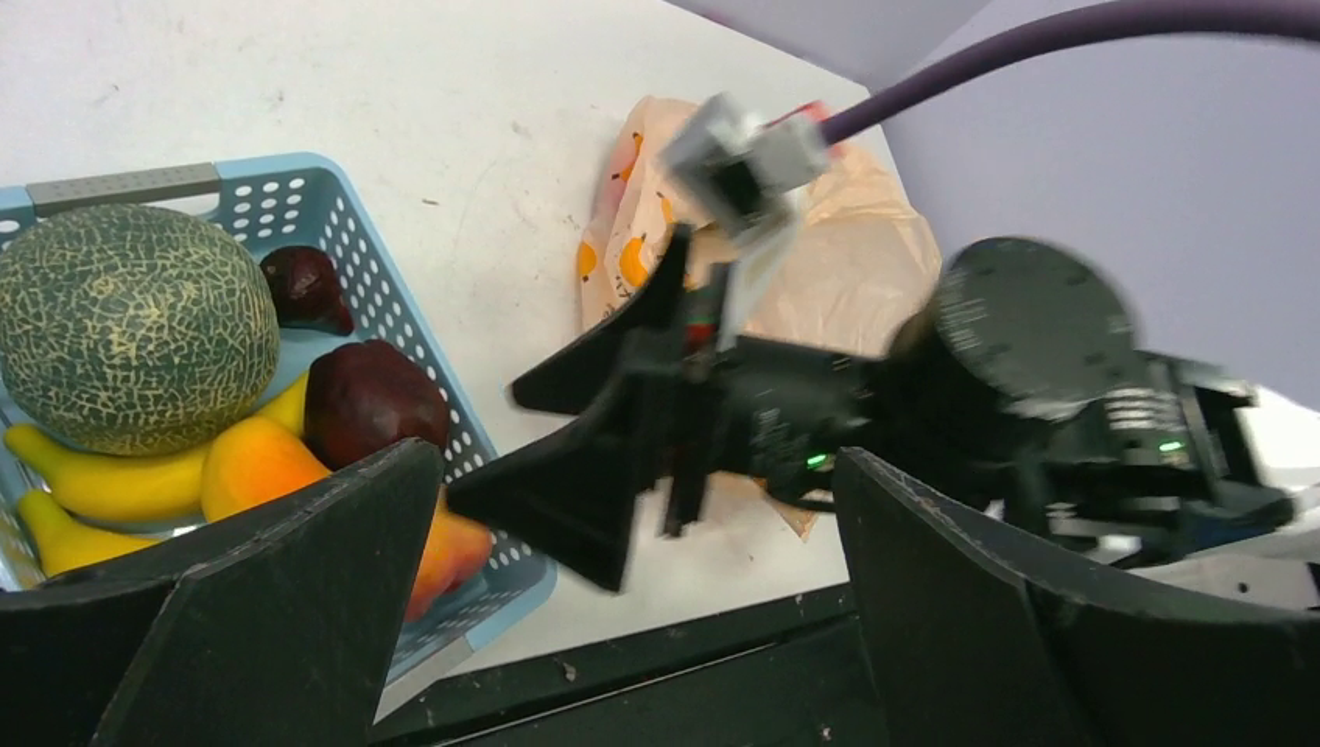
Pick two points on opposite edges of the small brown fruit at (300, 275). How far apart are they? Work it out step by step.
Actual span ≈ 5.4 cm
Endpoints: (291, 246), (318, 330)
Apparent span = √((318 - 291)² + (330 - 246)²) = 88 px
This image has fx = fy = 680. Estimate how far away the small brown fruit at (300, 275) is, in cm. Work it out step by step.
Distance = focal length · actual span / apparent span = 680 · 5.4 / 88 = 41.7 cm
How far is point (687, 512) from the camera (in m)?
0.257
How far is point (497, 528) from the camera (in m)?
0.260
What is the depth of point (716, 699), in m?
0.505
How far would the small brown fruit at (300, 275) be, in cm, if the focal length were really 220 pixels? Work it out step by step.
Distance = focal length · actual span / apparent span = 220 · 5.4 / 88 = 13.5 cm
